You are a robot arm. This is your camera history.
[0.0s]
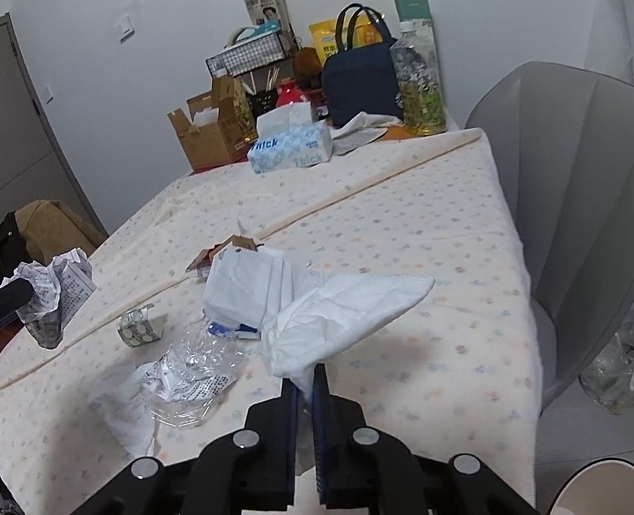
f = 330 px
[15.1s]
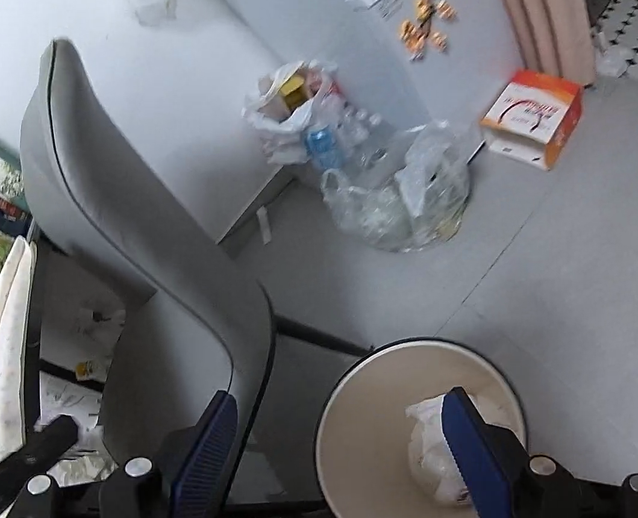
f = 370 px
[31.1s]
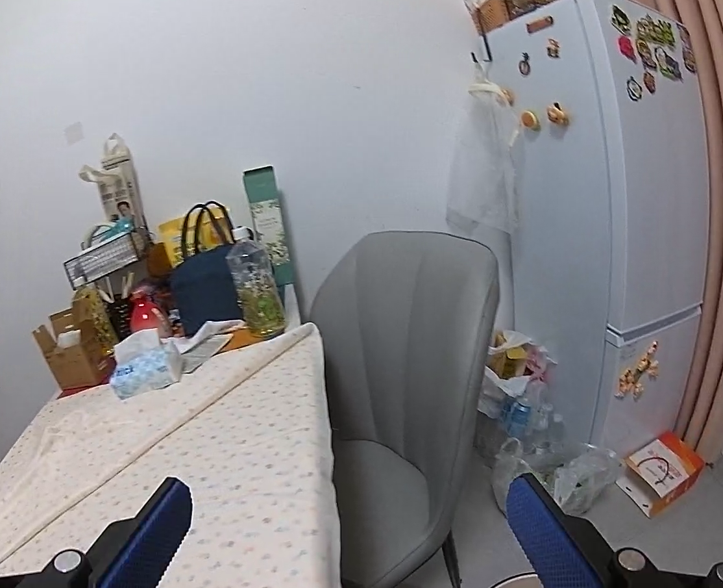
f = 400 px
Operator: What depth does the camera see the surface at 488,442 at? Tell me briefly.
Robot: Roughly 126.4 cm from the viewpoint.
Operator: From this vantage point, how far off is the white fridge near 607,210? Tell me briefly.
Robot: Roughly 82.1 cm from the viewpoint.
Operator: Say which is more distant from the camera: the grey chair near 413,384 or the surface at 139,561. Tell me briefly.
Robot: The grey chair near 413,384.
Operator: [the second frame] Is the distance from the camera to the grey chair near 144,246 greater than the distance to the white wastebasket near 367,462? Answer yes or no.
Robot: no
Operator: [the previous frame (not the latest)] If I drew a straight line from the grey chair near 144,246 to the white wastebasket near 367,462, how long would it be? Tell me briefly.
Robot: Best guess: 39.8 cm.
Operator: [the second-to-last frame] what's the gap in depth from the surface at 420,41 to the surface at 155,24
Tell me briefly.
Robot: 16.5 cm behind.
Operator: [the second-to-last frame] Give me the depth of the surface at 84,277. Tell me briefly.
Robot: Approximately 112.7 cm.
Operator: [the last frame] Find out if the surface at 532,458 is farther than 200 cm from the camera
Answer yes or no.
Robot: no
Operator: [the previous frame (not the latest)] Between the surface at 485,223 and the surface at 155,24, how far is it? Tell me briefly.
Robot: Around 106.8 cm, point to point.
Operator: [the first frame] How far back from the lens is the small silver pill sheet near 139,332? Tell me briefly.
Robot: Close to 29.3 cm.
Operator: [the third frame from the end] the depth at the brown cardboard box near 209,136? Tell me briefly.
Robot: Depth: 70.9 cm.
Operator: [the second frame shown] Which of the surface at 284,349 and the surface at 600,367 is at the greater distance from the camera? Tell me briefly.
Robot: The surface at 284,349 is the farther one.
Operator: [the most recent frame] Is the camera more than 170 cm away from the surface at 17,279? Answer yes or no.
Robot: no
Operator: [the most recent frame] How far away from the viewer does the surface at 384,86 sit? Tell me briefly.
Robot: Depth: 113.6 cm.
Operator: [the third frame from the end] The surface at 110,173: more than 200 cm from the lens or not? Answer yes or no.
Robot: no
